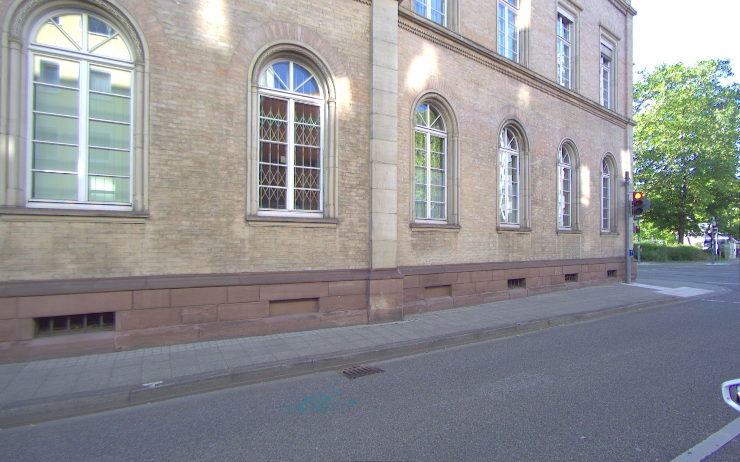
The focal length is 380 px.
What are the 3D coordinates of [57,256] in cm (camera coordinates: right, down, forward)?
(-402, 27, 485)

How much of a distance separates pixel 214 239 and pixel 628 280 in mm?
14255

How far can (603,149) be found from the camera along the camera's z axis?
44.6ft

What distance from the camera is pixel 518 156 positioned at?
1061 cm

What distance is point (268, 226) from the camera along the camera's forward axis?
6.13 meters

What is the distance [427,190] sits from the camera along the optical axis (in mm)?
8596

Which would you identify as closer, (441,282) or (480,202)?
(441,282)

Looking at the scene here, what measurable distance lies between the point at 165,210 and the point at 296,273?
215 cm

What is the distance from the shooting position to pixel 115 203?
5339 millimetres

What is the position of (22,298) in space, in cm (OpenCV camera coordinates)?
(-426, 76, 462)

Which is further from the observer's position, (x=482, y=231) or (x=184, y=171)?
(x=482, y=231)

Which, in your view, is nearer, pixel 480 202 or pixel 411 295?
pixel 411 295

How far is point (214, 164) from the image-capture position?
5.74 metres

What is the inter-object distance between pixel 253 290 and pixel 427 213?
13.8 feet

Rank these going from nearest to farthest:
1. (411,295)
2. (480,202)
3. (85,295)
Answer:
1. (85,295)
2. (411,295)
3. (480,202)

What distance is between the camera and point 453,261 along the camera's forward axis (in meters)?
8.66

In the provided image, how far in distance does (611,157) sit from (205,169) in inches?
561

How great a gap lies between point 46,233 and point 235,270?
7.68 ft

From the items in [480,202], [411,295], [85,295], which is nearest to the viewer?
[85,295]

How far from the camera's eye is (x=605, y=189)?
46.8 ft

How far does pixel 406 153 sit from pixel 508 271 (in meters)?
4.32

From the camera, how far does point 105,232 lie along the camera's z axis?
508 cm

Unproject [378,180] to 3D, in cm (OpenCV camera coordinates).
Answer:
(10, -95, 702)
